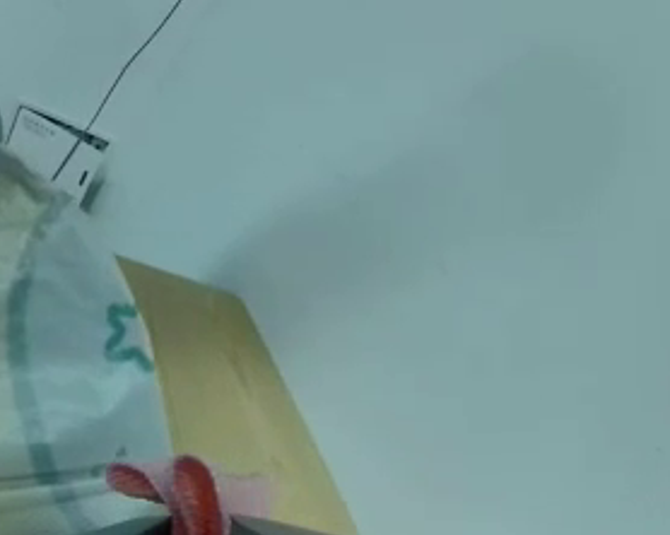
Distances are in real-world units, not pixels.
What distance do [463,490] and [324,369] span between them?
0.221m

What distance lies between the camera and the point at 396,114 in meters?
0.535

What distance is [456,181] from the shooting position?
459 millimetres

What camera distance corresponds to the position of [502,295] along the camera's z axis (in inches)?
15.44

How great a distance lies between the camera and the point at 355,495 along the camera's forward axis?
1.278 ft

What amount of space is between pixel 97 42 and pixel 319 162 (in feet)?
2.524

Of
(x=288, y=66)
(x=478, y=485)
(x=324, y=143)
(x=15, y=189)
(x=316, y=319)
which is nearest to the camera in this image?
(x=15, y=189)

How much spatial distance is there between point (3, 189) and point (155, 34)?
1030 mm

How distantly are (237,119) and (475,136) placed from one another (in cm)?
48.8

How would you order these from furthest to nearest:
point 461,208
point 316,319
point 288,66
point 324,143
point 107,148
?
point 107,148
point 288,66
point 324,143
point 316,319
point 461,208

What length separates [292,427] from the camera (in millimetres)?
429

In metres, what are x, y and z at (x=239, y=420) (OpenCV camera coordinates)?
(-0.098, 0.168, 0.368)

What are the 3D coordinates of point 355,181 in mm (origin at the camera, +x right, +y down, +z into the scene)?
(31, -120, 540)

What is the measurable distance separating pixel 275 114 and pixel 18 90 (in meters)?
0.754

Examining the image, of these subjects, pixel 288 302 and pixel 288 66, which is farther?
pixel 288 66

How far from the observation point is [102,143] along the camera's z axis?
0.940 metres

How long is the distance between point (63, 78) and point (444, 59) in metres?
0.939

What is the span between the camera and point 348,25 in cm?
64.2

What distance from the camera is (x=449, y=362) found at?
0.397 meters

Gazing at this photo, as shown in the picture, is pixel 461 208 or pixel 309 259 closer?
pixel 461 208

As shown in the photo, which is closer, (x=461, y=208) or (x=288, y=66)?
(x=461, y=208)

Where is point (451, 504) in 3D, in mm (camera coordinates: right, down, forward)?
(135, 230, 337)

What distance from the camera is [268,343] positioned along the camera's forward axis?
53.9 cm
